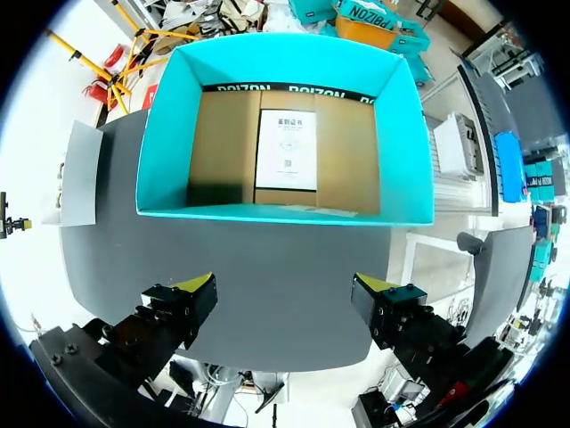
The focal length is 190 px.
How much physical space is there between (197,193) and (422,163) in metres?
0.40

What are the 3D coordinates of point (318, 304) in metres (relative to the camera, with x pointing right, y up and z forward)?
(0.067, -0.194, 0.355)

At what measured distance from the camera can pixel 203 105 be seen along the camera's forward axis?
33.9 cm

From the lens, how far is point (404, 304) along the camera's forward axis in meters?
0.07

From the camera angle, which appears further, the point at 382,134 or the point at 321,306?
the point at 321,306

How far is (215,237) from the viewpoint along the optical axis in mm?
349

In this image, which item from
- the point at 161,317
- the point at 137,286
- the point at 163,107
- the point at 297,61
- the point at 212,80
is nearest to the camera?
the point at 161,317

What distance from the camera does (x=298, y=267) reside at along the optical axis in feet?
1.16

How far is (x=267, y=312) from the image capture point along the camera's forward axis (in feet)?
1.16

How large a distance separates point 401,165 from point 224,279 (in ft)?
1.30

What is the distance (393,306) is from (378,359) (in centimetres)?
67.1

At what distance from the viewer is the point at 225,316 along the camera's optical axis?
0.35 metres

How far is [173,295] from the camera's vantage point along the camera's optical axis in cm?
7.0

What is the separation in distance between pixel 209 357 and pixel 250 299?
239 mm

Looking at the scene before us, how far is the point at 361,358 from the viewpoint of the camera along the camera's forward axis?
0.36m

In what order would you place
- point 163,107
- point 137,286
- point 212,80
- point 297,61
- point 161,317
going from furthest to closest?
point 137,286
point 212,80
point 297,61
point 163,107
point 161,317

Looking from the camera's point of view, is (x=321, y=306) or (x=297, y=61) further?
(x=321, y=306)

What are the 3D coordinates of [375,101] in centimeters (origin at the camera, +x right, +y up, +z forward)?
(19.7, 24.3, 33.0)

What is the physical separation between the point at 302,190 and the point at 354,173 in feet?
0.36

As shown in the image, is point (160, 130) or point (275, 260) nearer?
point (160, 130)

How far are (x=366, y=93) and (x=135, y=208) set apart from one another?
22.94 inches

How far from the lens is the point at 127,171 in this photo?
343 millimetres

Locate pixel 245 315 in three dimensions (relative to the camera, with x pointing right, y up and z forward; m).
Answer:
(-0.087, -0.221, 0.352)
